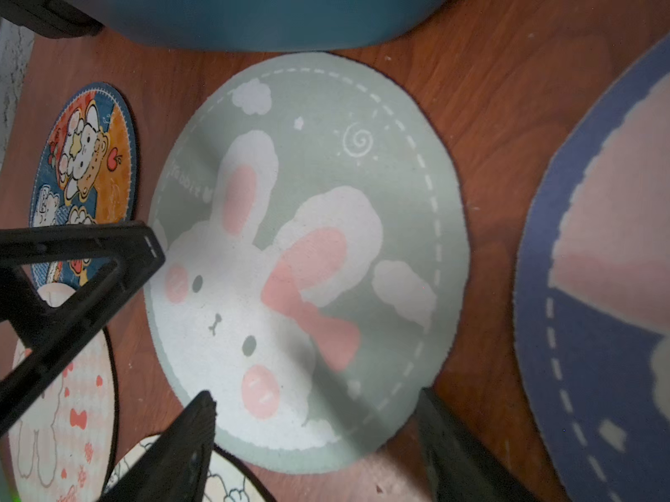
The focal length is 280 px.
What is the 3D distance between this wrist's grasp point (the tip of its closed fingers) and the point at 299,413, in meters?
0.027

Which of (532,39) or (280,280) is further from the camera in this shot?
(280,280)

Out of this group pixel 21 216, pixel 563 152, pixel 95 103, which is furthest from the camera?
pixel 21 216

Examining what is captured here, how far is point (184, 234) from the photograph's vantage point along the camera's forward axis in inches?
6.12

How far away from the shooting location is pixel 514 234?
0.292 ft

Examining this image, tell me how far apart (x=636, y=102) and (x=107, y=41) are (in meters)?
0.318

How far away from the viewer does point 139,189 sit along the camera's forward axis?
0.594 ft

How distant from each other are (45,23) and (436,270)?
1.086 ft

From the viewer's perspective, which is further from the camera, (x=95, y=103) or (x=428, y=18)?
(x=95, y=103)

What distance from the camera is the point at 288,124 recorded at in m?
0.128

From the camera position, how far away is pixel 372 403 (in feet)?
0.343

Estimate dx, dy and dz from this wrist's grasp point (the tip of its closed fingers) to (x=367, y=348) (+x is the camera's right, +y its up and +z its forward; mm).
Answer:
(17, 16, 11)

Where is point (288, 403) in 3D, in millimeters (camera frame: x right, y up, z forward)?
(-20, -61, 120)

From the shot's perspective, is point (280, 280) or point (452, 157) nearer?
point (452, 157)

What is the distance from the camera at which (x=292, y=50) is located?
0.128 metres

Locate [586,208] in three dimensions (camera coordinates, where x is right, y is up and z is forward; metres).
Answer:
(0.068, 0.011, 0.081)

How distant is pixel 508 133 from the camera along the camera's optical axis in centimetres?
9.1

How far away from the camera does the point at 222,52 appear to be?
0.151 meters

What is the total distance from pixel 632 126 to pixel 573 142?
0.039ft

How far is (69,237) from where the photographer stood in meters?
0.097

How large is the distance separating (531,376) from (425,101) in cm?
8.9

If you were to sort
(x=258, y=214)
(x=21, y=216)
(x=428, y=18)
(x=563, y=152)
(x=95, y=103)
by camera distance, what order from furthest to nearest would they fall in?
(x=21, y=216) → (x=95, y=103) → (x=258, y=214) → (x=428, y=18) → (x=563, y=152)

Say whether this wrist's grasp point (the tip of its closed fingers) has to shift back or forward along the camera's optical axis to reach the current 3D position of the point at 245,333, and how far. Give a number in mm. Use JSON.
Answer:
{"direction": "forward", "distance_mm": 36}

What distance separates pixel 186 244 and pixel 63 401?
176mm

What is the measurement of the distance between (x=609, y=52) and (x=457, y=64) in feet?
0.128

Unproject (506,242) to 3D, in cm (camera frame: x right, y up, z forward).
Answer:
(5.2, 0.3, 9.0)

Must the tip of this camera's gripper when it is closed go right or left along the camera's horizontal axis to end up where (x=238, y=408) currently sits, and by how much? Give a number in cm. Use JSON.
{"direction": "left", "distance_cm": 4.0}
